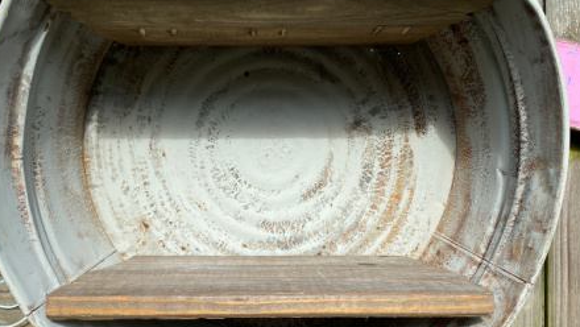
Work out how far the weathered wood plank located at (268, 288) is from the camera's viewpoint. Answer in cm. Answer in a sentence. The camera is separated from the weathered wood plank located at (268, 288) by 61.3 centimeters.
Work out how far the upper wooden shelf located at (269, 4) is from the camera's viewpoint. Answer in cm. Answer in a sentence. The camera is separated from the upper wooden shelf located at (269, 4) by 58.4 centimeters.
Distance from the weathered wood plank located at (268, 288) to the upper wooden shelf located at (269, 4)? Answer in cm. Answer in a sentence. The upper wooden shelf located at (269, 4) and the weathered wood plank located at (268, 288) are 27.5 centimeters apart.
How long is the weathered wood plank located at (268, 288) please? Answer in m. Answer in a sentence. The longest visible dimension of the weathered wood plank located at (268, 288) is 0.434 meters.
